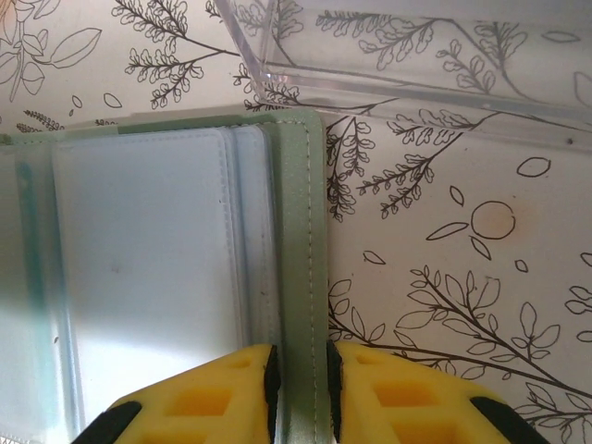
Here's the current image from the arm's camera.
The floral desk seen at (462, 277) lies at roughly 8 centimetres from the camera.
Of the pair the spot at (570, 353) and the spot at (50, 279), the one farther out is the spot at (50, 279).
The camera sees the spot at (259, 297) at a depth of 9 centimetres.
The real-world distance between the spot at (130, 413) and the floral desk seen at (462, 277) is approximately 7 centimetres.
